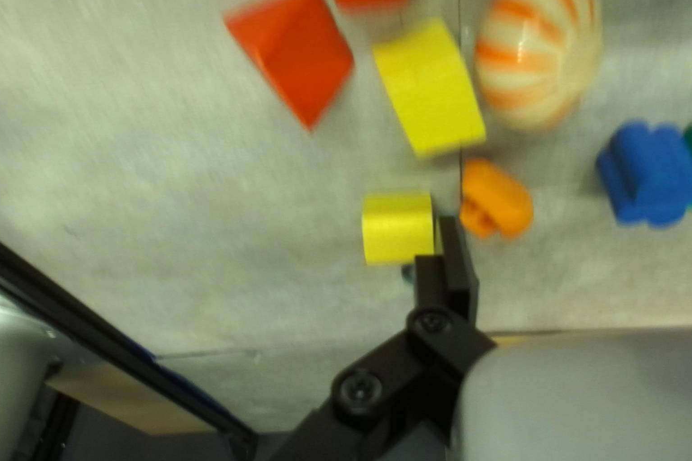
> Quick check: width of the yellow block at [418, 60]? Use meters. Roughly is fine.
0.03 meters
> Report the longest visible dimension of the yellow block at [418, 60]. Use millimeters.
52 millimeters
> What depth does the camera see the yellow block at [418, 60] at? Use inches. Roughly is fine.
7 inches
